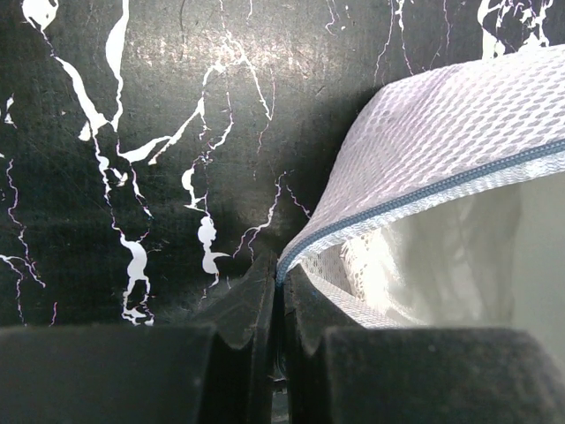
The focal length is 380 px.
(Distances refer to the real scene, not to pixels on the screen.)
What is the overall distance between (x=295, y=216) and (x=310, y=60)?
2.97 inches

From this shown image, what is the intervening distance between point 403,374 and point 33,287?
0.175m

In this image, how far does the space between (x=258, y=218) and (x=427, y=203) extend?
0.098 m

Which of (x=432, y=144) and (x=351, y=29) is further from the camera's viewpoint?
(x=351, y=29)

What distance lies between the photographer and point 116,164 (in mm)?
161

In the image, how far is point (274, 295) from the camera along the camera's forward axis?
0.105 metres

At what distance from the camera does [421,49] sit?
198mm

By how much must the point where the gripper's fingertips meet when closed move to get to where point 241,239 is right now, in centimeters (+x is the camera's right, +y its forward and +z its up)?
(-1.9, 3.8, 0.6)

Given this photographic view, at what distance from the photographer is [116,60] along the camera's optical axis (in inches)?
6.02

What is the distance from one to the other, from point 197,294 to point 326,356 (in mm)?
163

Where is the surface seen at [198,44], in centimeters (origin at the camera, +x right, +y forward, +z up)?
(-3.6, 16.2, 7.1)

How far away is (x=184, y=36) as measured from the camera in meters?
0.159

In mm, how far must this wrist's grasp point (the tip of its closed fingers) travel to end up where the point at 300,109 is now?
77

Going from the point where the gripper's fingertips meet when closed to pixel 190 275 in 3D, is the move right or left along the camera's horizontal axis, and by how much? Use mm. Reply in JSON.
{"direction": "left", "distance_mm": 43}

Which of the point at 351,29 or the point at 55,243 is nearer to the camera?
the point at 55,243

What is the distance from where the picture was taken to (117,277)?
17.2 cm

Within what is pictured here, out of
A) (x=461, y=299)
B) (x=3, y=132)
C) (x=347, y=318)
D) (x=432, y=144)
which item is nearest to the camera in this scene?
(x=347, y=318)

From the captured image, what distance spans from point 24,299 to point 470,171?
6.96 inches

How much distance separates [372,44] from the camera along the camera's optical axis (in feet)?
0.618

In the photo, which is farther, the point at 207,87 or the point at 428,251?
the point at 428,251

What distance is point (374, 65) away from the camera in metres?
0.191

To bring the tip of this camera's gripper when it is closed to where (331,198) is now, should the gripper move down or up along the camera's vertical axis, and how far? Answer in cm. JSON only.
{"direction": "up", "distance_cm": 2.4}

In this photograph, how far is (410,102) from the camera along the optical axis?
0.136 meters

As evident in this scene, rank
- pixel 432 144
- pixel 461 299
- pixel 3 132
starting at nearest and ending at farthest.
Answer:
pixel 432 144 → pixel 3 132 → pixel 461 299

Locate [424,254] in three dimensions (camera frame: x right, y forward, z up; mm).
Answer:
(72, 193, -22)

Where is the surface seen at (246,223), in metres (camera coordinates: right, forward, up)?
(-0.017, 0.187, -0.006)
